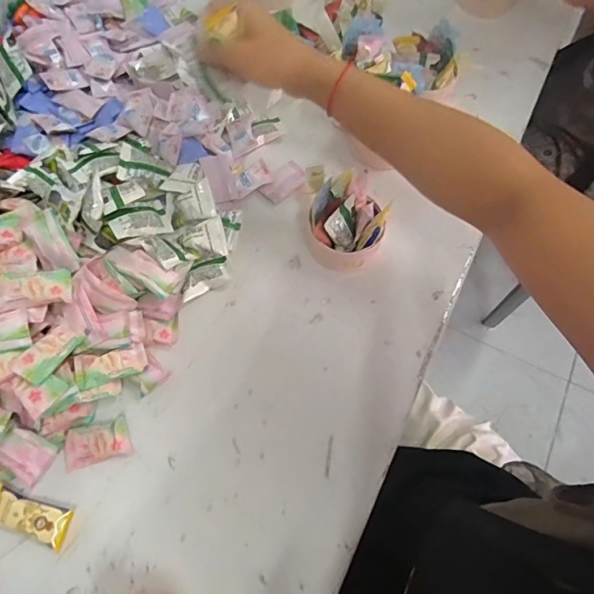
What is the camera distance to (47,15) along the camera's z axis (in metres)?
0.597

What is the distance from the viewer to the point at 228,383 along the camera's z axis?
0.435 metres

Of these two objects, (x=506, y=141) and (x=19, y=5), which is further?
(x=19, y=5)

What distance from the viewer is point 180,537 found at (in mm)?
381

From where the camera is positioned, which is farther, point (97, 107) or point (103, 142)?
point (97, 107)

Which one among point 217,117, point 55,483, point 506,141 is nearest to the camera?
point 506,141

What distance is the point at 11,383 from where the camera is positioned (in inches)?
14.89

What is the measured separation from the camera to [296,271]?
48.6cm

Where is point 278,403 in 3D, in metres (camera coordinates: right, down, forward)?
(-0.019, 0.106, 0.426)

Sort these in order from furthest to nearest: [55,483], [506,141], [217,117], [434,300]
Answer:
[217,117], [434,300], [55,483], [506,141]

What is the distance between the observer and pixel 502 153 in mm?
345

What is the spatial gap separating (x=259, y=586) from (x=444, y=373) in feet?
3.353

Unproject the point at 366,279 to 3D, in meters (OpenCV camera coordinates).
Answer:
(0.078, -0.019, 0.484)

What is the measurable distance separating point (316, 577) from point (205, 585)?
0.313 feet

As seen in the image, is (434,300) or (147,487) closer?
(147,487)

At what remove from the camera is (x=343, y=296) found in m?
0.478

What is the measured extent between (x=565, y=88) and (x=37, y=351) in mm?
850

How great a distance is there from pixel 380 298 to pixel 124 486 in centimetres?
31.8

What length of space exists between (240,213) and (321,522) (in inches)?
12.84

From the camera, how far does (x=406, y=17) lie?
0.678 metres

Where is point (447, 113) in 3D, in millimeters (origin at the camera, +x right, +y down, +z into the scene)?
(124, -151, 356)

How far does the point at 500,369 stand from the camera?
124.6cm

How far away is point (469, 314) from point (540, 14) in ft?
2.612
